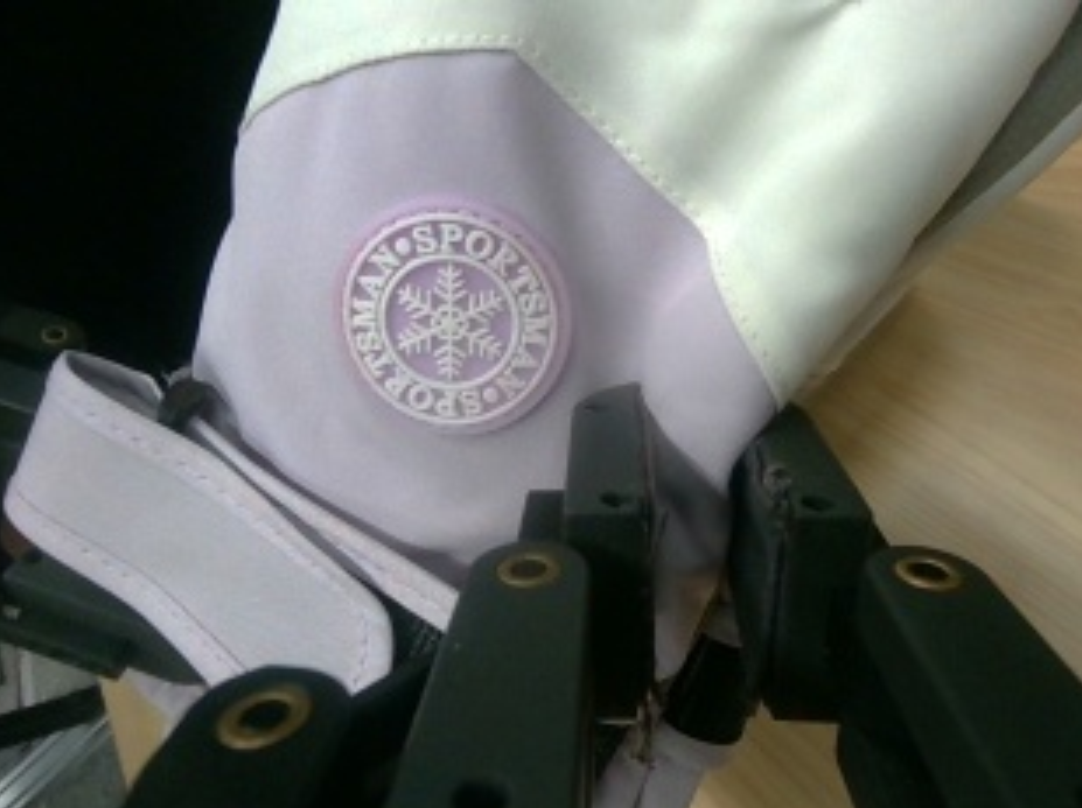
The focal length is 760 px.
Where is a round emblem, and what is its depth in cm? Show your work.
Pixel: (456, 320)
Opposite edges: (344, 318), (565, 318)
Span in the image = 565 − 344 = 221 px
Physical span ≈ 2.9 cm
Depth = focal length × physical span ÷ span in the image = 760 × 2.9 ÷ 221 = 10.0 cm
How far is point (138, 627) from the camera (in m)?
0.130
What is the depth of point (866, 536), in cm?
7.7
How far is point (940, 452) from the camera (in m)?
0.275
